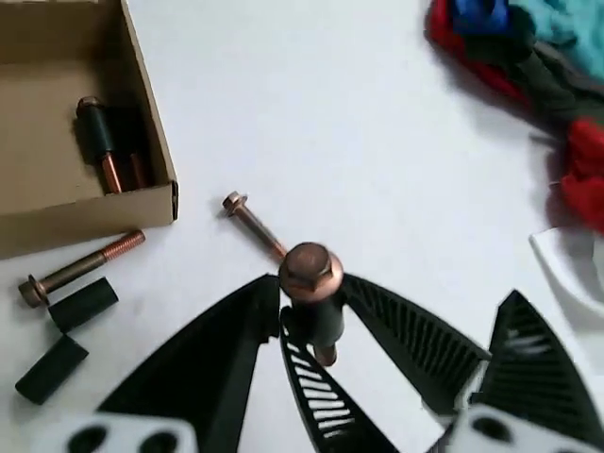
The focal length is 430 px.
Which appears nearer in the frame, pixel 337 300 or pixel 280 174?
pixel 337 300

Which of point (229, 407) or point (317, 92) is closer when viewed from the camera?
point (229, 407)

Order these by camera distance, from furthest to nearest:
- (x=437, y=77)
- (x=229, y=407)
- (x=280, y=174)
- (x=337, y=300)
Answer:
(x=437, y=77) > (x=280, y=174) > (x=337, y=300) > (x=229, y=407)

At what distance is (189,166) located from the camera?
1.134 ft

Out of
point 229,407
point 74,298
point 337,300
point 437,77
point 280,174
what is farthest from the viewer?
point 437,77

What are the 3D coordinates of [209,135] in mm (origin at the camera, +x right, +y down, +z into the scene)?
(-79, -76, 364)

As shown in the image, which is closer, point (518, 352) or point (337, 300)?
point (518, 352)

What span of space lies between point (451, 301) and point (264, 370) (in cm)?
15.6

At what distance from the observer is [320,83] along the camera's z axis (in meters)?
0.42

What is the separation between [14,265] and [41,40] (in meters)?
0.18

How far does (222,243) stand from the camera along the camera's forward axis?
0.32 meters

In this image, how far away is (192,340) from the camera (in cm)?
10.4

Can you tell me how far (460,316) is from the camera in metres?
0.34

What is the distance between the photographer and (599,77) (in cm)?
42.3

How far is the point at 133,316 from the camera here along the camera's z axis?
283mm

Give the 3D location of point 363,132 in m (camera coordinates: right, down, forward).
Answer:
(0.059, -0.088, 0.408)

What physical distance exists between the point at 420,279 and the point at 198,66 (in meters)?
0.27

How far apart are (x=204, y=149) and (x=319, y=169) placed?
10.0 centimetres

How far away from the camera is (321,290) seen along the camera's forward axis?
0.15 meters

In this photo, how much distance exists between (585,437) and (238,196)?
0.28 m

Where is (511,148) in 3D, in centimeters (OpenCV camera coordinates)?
(21.8, -7.9, 44.5)

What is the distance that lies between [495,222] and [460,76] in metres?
0.19

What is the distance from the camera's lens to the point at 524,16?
0.41m
